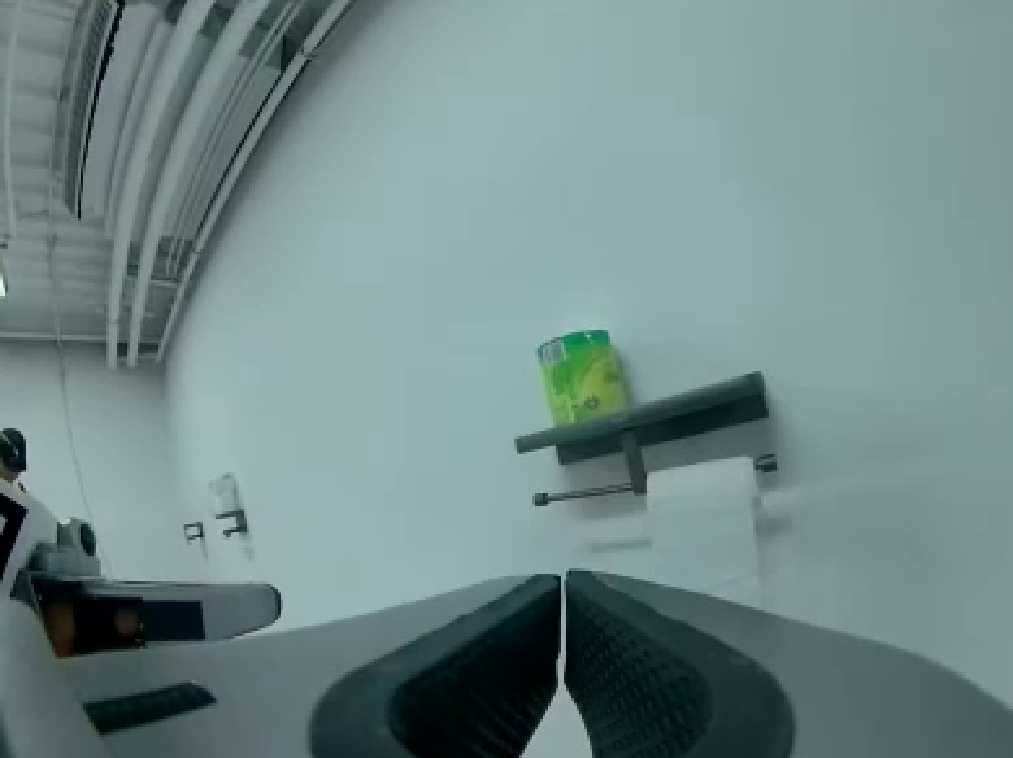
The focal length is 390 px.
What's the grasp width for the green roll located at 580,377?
9.3cm

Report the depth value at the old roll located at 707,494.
35.7cm

